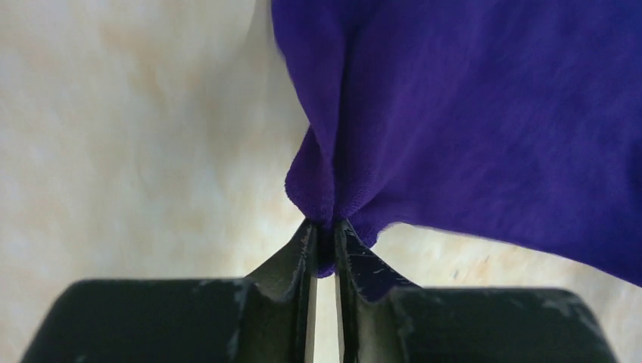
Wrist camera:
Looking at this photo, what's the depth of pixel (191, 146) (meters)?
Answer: approximately 0.217 meters
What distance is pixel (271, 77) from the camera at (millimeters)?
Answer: approximately 226 millimeters
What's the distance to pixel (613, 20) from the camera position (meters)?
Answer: approximately 0.299 meters
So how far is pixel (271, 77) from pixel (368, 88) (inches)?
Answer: approximately 2.7 inches
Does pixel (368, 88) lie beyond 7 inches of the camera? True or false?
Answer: true
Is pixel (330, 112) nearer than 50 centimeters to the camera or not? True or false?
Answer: true
